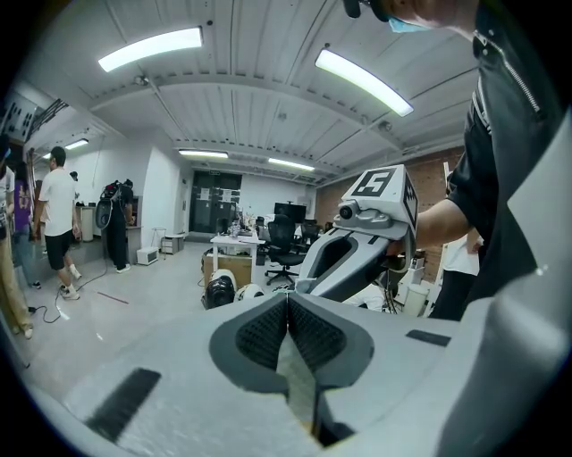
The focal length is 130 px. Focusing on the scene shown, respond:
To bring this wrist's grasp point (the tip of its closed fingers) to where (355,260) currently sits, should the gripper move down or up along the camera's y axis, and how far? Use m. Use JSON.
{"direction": "up", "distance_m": 0.022}

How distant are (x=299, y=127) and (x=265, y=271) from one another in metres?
3.050

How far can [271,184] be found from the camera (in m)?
4.727

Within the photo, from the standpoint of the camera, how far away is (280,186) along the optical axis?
4.818 meters

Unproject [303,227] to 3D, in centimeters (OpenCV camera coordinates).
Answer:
(49.4, 1.5, 376.2)

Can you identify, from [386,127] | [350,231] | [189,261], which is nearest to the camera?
[350,231]

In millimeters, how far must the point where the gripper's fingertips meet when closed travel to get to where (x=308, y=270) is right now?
33

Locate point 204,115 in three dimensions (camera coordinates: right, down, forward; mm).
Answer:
(-1578, -2156, 1924)

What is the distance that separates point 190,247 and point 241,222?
2071 mm

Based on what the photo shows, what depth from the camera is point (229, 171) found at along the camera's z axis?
4.385 meters

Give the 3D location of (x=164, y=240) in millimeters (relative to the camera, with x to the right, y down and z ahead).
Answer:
(-2964, 341, 2617)

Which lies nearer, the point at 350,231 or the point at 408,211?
the point at 408,211

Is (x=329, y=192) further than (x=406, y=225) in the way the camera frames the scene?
Yes

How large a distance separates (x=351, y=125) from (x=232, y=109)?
2.182 metres

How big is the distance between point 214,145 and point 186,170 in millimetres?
1717

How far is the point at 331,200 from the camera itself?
4.572m

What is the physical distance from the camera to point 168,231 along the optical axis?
3085 mm

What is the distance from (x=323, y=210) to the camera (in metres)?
4.930

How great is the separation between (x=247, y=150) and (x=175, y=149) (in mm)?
2103

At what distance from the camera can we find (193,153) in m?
2.656

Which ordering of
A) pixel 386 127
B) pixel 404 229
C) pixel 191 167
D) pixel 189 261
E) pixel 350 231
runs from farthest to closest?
pixel 191 167 > pixel 189 261 > pixel 386 127 > pixel 350 231 > pixel 404 229

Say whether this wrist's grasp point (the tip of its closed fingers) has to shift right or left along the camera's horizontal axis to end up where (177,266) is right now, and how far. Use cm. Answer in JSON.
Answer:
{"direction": "left", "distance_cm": 216.1}

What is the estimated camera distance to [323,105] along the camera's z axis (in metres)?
1.498

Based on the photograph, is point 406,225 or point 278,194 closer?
point 406,225

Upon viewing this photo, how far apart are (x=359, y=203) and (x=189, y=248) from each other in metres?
4.406

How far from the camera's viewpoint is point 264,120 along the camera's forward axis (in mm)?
2218

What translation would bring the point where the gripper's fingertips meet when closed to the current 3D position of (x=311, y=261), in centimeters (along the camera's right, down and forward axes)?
(2.1, -1.3, 3.9)
